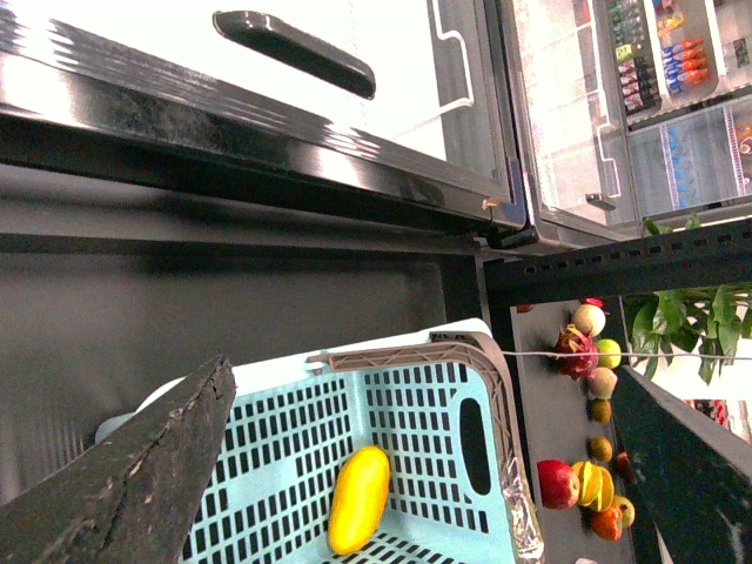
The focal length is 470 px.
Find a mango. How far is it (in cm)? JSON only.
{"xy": [358, 499], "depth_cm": 54.2}
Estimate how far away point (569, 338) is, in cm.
108.3
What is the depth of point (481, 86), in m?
0.751
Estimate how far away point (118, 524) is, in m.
0.064
